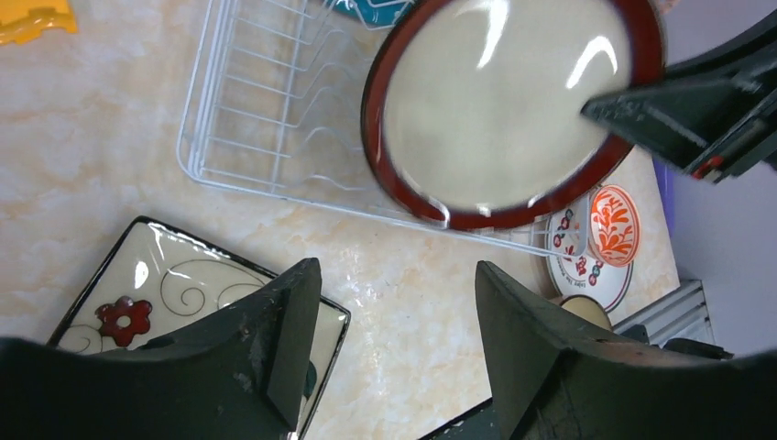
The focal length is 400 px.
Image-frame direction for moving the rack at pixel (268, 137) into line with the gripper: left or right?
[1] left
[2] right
[2]
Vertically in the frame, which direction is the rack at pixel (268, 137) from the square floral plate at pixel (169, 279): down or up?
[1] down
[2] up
[2]
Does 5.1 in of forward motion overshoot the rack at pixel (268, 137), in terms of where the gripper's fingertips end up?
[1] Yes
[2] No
[2]
